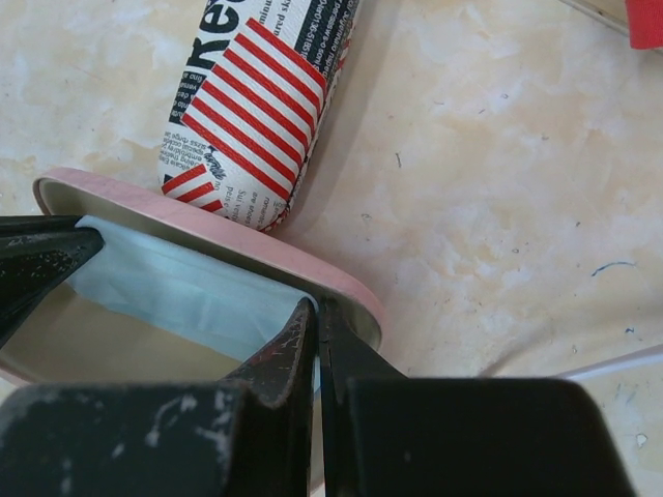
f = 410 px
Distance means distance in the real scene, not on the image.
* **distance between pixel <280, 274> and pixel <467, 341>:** 0.089m
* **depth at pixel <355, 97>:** 0.195m
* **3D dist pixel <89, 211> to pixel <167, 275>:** 0.042m
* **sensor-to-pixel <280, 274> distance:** 0.158m
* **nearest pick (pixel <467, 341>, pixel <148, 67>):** Pixel <467, 341>
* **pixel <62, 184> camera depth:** 0.161m
